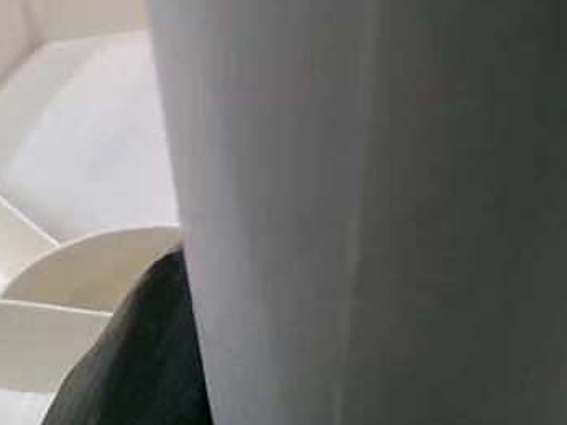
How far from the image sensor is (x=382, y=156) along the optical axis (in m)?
0.048

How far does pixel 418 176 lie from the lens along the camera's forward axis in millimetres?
48

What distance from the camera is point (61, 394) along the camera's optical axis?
0.219ft

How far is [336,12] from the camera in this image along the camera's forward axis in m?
0.044

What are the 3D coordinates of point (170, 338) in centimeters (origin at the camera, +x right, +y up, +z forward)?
(-1.1, -1.2, 6.6)

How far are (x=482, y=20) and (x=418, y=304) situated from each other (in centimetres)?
2.4

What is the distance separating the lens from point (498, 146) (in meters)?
0.046

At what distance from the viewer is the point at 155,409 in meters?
0.060

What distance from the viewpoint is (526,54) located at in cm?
4.3

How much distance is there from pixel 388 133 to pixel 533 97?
10 millimetres

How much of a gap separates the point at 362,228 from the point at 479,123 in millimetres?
12

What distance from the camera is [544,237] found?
0.165ft

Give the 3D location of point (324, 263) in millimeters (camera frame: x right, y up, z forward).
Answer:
(3, -4, 54)

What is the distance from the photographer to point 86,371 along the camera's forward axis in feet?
0.214

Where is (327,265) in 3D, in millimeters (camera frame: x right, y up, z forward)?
(4, -4, 54)
